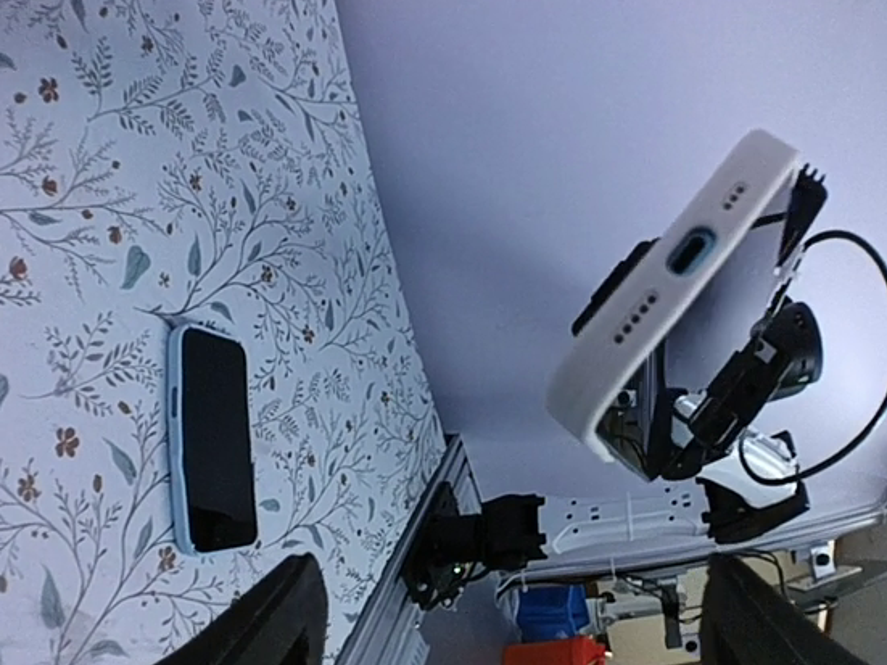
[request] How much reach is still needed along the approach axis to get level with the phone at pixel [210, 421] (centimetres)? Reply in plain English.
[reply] I'd say 19.6cm.
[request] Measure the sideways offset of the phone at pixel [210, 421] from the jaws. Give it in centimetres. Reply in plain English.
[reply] Something like 19.9cm to the left.
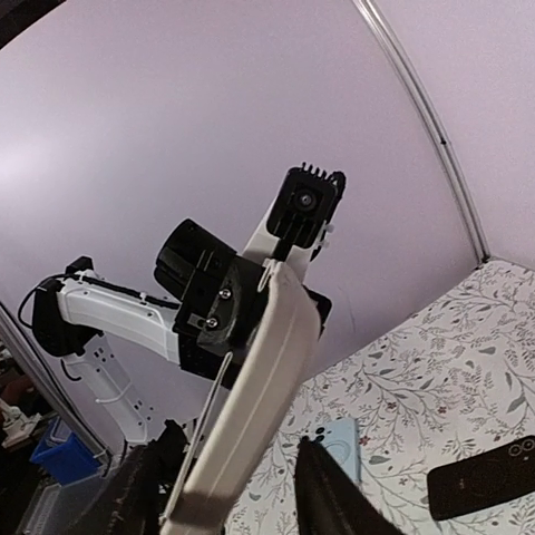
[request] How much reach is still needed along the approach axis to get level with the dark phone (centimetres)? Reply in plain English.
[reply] I'd say 11.8cm.
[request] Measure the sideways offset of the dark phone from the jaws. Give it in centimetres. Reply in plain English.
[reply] Something like 29.9cm to the right.
